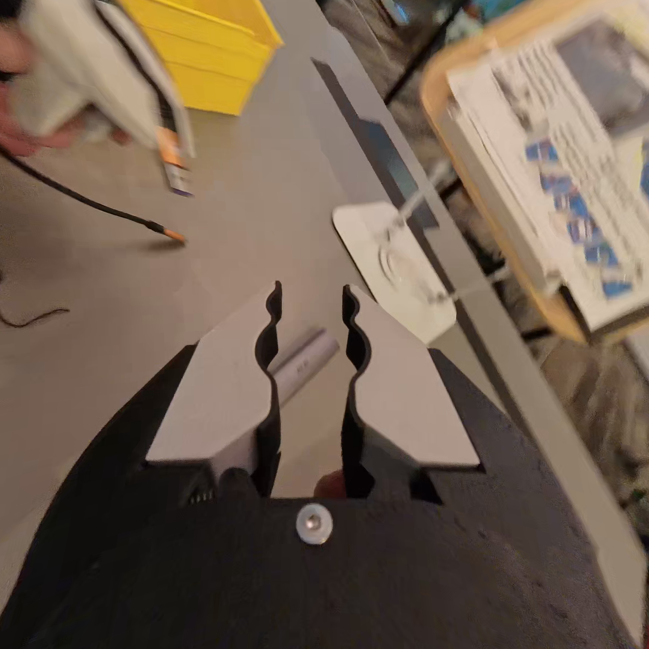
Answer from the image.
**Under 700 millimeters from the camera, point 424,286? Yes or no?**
Yes.

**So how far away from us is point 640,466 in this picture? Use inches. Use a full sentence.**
Point 640,466 has a depth from the camera of 105.0 inches.

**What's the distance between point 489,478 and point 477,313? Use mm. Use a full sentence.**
The Euclidean distance from point 489,478 to point 477,313 measures 551 millimeters.

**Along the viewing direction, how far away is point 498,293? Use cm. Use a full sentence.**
Point 498,293 lies at roughly 203.0 centimeters from the camera.

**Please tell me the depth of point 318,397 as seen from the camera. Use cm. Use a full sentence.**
The distance between the lens and point 318,397 is 30.7 centimeters.

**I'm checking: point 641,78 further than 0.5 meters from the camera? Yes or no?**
No.

